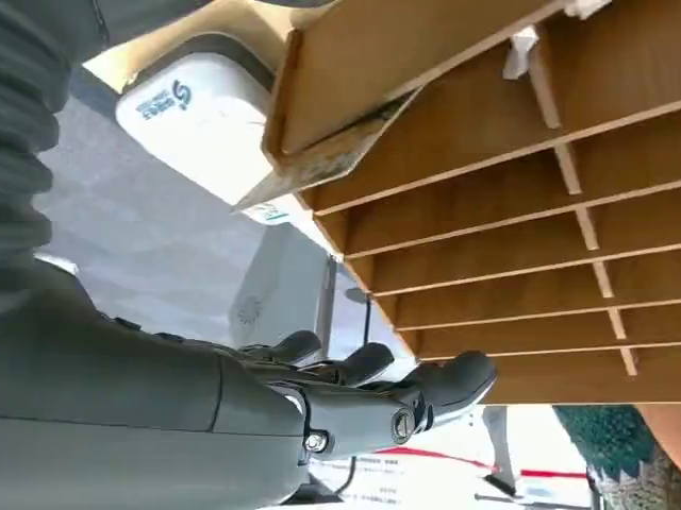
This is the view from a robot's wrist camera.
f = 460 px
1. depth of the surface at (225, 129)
23.2 centimetres.
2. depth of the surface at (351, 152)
13.5 centimetres.
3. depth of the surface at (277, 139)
18.5 centimetres.
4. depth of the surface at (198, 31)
21.5 centimetres.
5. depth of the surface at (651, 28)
13.5 centimetres.
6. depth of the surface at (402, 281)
21.3 centimetres.
